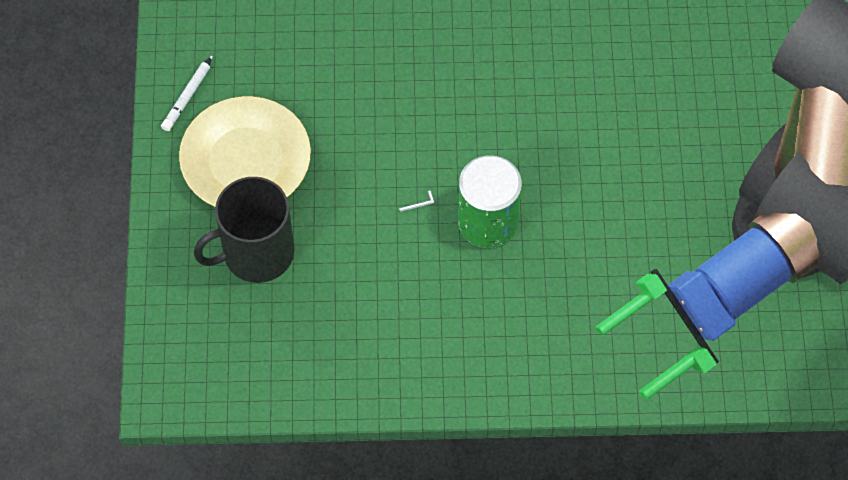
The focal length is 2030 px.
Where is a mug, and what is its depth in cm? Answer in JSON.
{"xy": [251, 220], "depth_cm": 250.7}
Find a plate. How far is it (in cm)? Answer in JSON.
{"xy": [243, 146], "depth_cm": 255.3}
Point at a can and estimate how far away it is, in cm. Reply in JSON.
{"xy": [489, 201], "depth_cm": 240.0}
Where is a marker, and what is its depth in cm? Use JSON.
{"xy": [186, 95], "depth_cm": 257.7}
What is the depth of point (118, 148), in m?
3.462
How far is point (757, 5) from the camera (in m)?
2.650
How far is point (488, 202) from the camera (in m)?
2.400
